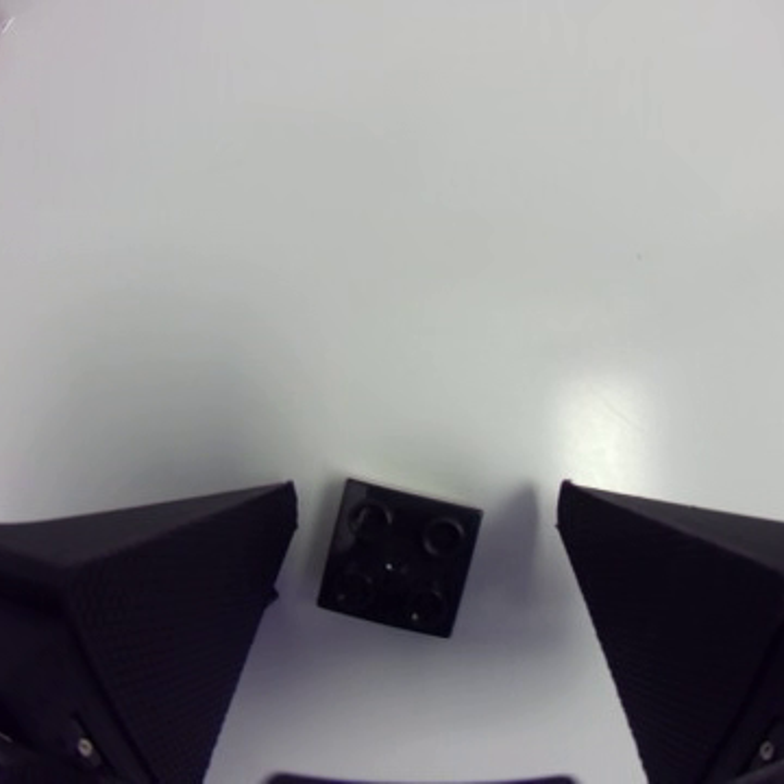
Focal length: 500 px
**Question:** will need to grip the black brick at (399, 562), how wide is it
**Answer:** 3.2cm

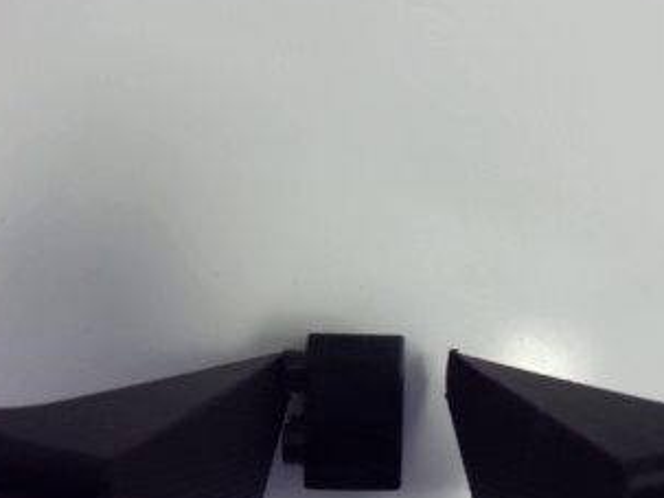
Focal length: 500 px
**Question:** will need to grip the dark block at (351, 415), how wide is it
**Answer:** 2.2cm

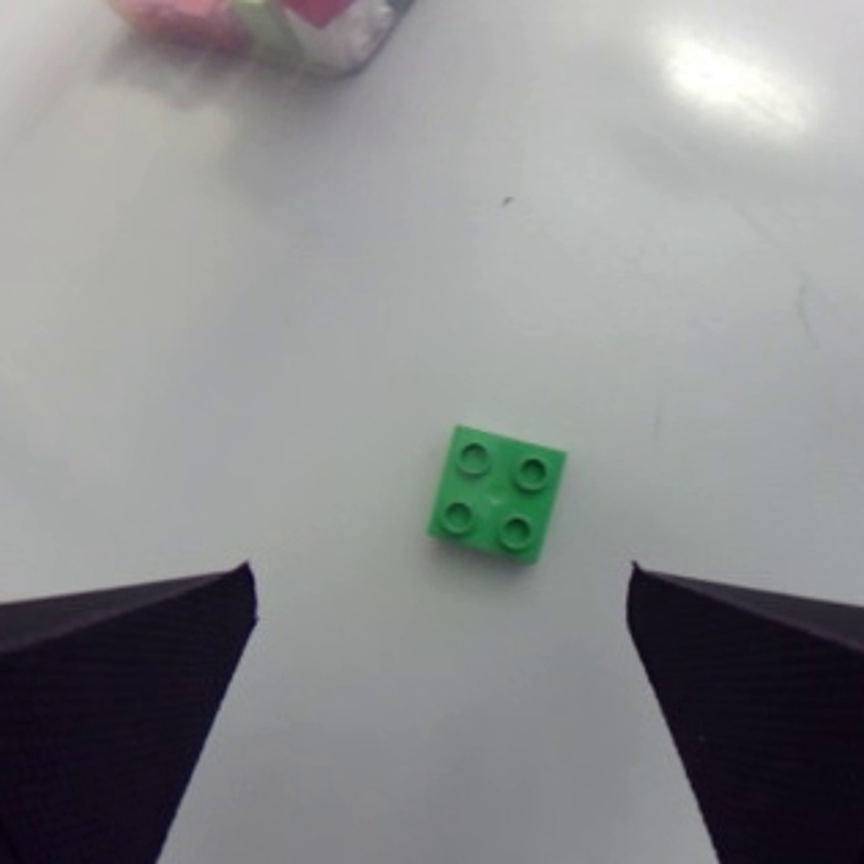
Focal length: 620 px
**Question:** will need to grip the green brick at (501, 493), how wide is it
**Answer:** 3.0cm

